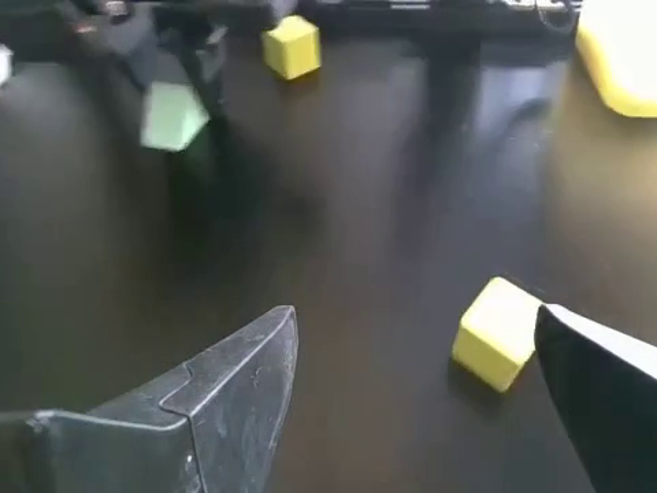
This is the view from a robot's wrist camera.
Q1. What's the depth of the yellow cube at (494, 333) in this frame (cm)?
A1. roughly 16.8 centimeters

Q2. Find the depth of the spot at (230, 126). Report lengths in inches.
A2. roughly 12.2 inches

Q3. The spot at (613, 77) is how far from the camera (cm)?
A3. roughly 29.7 centimeters

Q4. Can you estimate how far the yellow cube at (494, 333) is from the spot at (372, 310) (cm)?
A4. roughly 6.3 centimeters

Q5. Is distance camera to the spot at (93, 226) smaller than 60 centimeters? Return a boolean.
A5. true

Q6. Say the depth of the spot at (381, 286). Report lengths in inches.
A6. roughly 8.7 inches

